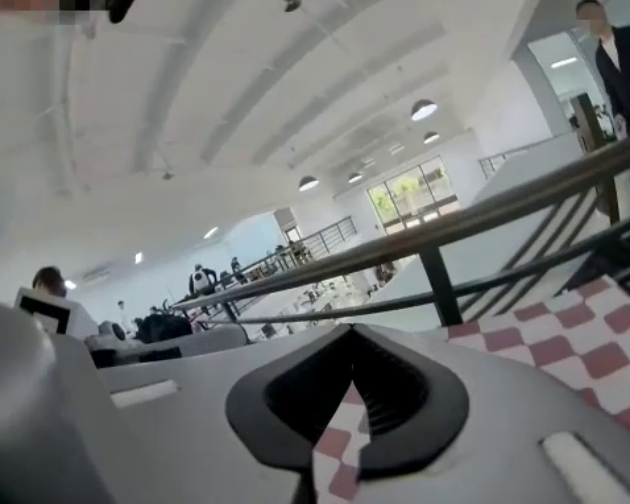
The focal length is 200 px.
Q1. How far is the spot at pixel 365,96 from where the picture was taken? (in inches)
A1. Around 133.2 inches.

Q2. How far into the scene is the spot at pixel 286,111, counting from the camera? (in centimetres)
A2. Around 338.6 centimetres.

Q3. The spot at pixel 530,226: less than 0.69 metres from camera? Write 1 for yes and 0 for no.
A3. 0

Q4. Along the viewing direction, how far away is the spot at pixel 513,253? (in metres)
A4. Around 1.281 metres.

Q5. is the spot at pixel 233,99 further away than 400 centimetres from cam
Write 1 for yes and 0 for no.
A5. 0

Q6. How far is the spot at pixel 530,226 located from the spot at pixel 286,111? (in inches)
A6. Around 167.5 inches.

